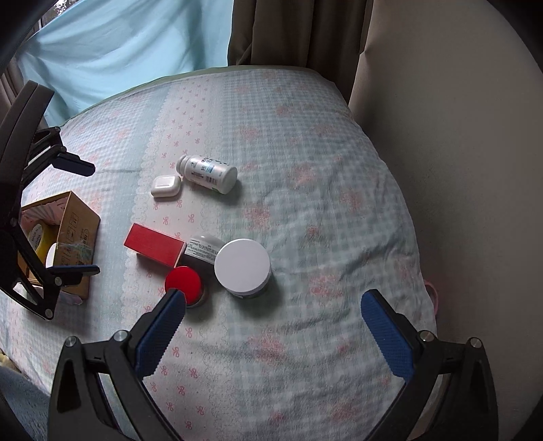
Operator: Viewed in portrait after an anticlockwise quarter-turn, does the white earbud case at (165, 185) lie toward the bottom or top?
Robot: bottom
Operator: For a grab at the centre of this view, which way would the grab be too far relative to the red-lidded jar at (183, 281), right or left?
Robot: right
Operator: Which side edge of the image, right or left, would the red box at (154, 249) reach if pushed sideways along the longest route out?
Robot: right
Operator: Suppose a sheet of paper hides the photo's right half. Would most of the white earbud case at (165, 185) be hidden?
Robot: no
